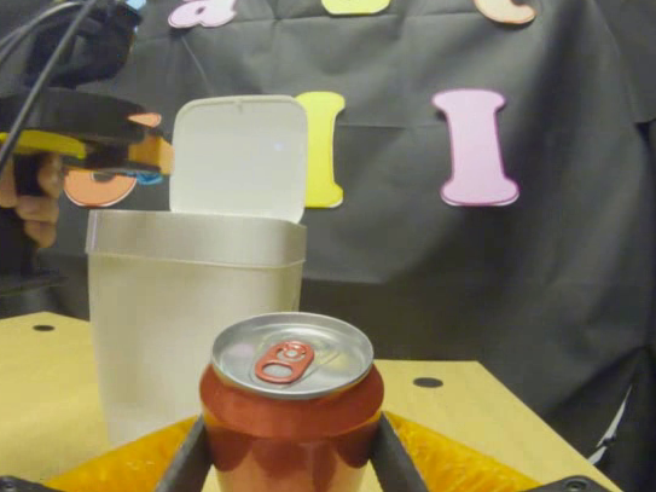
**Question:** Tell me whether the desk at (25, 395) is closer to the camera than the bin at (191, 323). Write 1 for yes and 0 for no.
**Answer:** 0

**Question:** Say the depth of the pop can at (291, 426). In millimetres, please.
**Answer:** 100 millimetres.

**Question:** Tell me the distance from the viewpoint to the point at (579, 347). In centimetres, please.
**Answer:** 71 centimetres.

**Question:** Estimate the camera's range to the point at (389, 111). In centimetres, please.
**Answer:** 81 centimetres.

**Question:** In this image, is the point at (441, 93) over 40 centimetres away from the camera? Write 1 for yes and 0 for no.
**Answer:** 1

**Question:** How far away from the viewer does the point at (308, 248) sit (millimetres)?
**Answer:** 815 millimetres.

